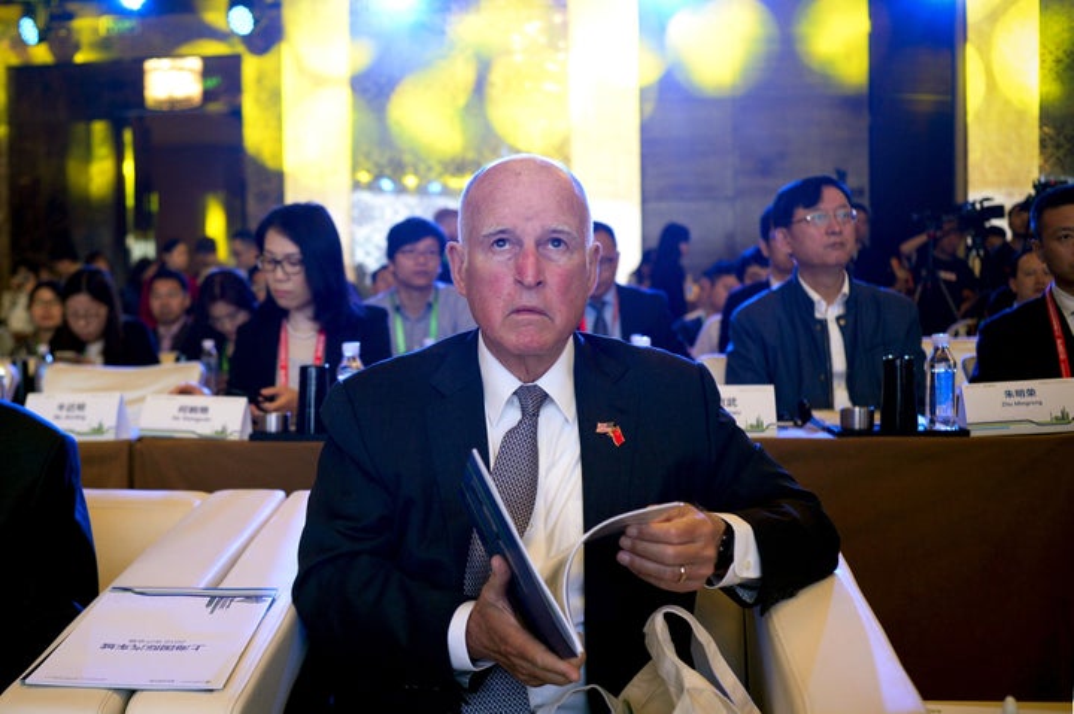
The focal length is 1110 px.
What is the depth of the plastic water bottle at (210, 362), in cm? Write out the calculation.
Opposite edges: (207, 338), (212, 393)
Actual size ≈ 25.8 cm
Apparent size = √((212 − 207)² + (393 − 338)²) = 55 px
Distance from the camera = focal length × actual size ÷ apparent size = 1110 × 25.8 ÷ 55 = 520.7 cm
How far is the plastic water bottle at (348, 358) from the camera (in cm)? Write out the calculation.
Opposite edges: (345, 342), (345, 379)
Actual size ≈ 11.1 cm
Apparent size = 379 − 342 = 37 px
Distance from the camera = focal length × actual size ÷ apparent size = 1110 × 11.1 ÷ 37 = 333.0 cm
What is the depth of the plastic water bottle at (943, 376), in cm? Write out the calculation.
Opposite edges: (941, 333), (941, 430)
Actual size ≈ 26.5 cm
Apparent size = 430 − 333 = 97 px
Distance from the camera = focal length × actual size ÷ apparent size = 1110 × 26.5 ÷ 97 = 303.2 cm
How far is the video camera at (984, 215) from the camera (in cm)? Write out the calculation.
Opposite edges: (957, 215), (1005, 215)
Actual size ≈ 32.6 cm
Apparent size = 1005 − 957 = 48 px
Distance from the camera = focal length × actual size ÷ apparent size = 1110 × 32.6 ÷ 48 = 753.9 cm
